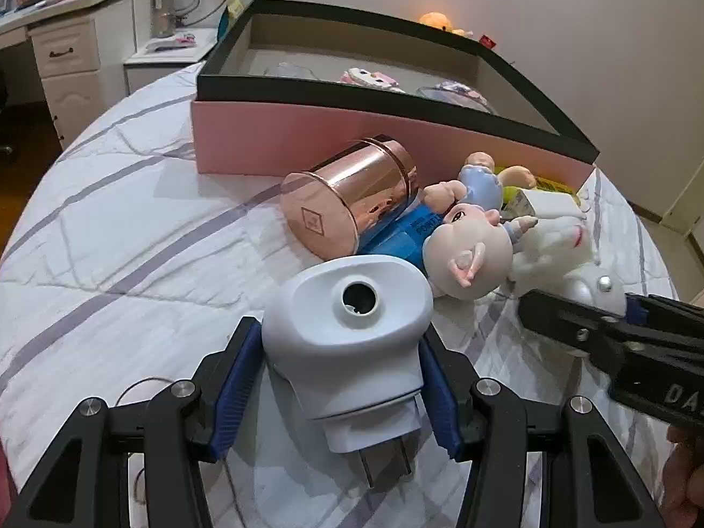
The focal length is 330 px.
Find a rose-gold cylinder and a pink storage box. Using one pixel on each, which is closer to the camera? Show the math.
Rose-gold cylinder: at (351, 202), depth ~ 12.9 cm
Pink storage box: at (245, 136), depth ~ 16.2 cm
Compare the depths: 12.9 < 16.2
Closer to the camera: rose-gold cylinder
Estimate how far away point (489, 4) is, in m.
1.021
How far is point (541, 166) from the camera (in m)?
0.191
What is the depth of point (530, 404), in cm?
6.8
